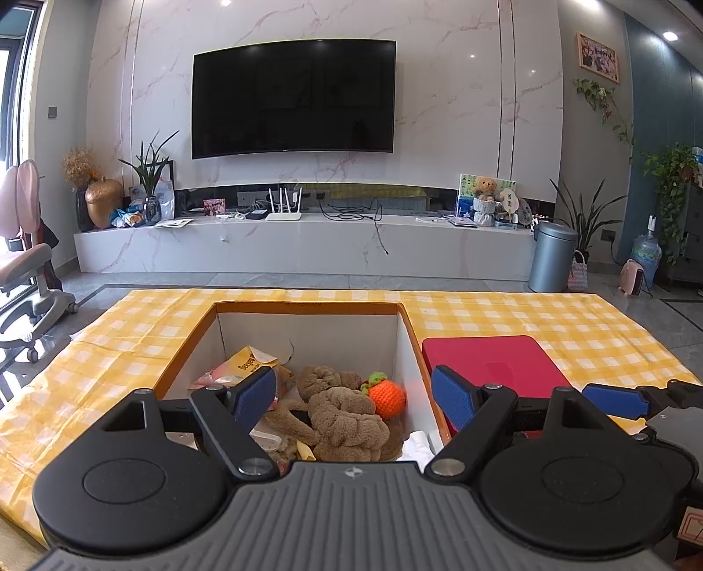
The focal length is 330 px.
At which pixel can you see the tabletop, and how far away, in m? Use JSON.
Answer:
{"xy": [549, 319], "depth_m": 0.535}

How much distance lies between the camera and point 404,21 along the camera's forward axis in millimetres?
1381

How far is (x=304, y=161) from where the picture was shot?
1741 mm

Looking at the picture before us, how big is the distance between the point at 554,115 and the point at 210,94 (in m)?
2.074

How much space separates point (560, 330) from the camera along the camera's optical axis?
505mm

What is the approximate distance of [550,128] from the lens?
1607 mm

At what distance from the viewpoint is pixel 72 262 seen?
1754 mm

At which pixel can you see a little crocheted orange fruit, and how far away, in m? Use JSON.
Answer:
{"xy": [387, 394], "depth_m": 0.299}

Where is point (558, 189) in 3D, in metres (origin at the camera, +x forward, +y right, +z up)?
(1.763, 1.338, 0.680)

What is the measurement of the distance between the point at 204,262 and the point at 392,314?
1.646 m

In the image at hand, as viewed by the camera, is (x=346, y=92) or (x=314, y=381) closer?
(x=314, y=381)

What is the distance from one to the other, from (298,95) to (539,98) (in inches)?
56.99

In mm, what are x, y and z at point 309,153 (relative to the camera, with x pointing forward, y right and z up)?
(1720, -243, 786)

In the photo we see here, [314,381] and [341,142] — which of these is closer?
[314,381]

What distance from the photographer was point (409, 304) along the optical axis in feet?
1.914

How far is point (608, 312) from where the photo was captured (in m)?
0.563

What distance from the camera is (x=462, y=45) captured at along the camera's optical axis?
1429mm

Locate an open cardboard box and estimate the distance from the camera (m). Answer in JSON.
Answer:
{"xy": [307, 306], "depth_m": 0.340}

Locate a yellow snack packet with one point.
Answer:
[256,359]

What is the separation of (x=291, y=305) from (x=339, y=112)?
1537 mm
